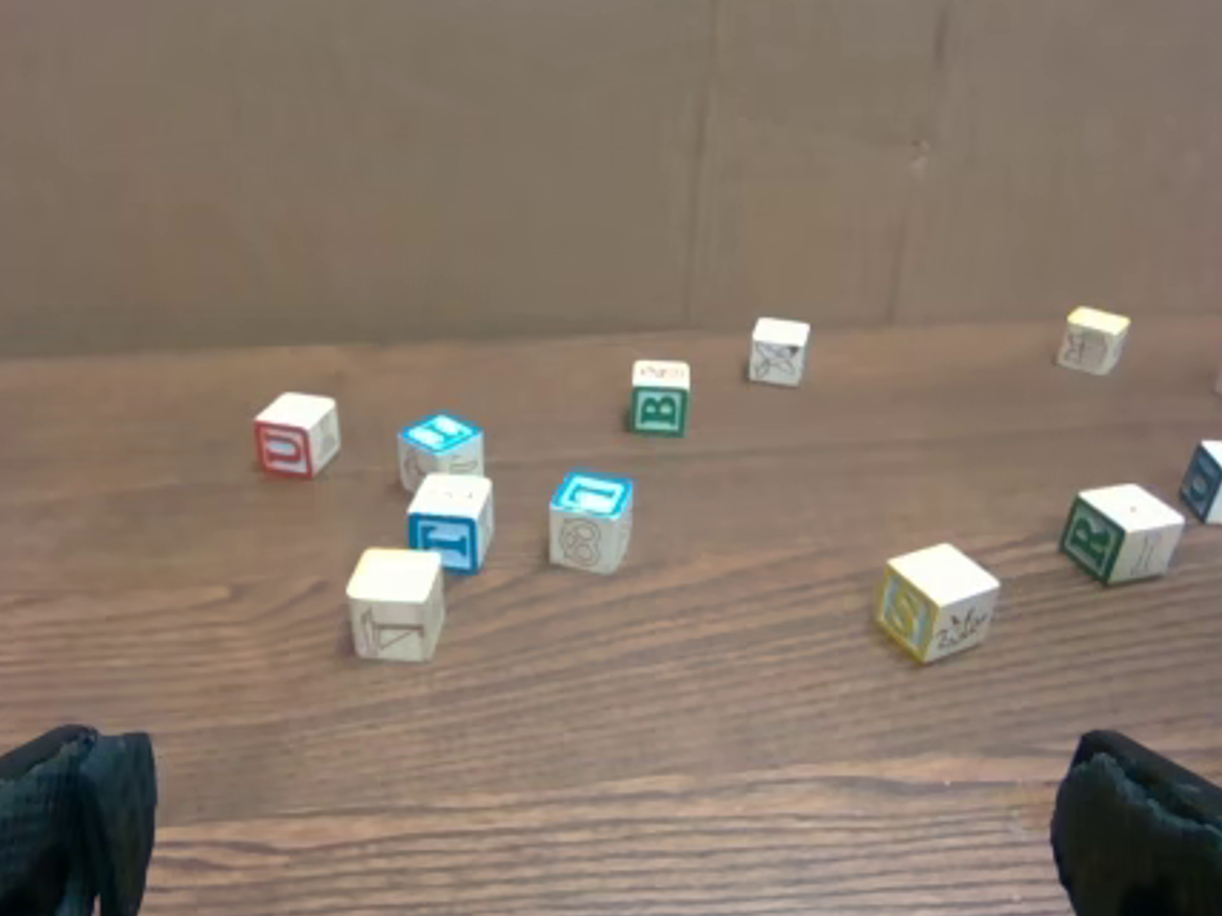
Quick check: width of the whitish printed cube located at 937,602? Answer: Looks like 4.5 cm.
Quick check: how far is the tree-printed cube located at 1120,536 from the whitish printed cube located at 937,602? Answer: Just about 10.8 cm.
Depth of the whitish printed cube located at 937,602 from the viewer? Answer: Maybe 33.9 cm.
